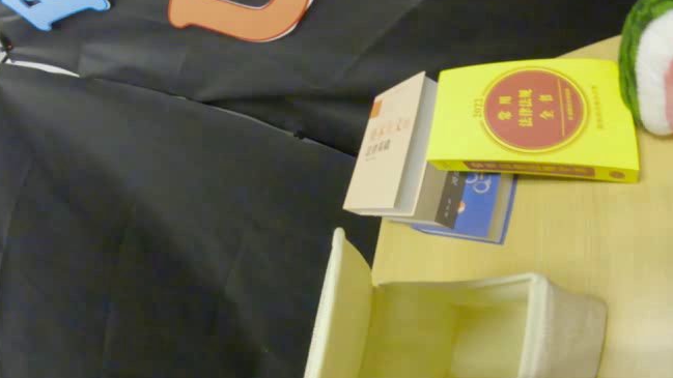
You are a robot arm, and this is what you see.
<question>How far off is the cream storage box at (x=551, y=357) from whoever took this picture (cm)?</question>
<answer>16.0 centimetres</answer>
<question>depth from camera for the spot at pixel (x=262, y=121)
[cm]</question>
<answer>94.2 centimetres</answer>
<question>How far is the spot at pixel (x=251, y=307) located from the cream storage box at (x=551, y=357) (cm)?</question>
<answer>84.9 centimetres</answer>
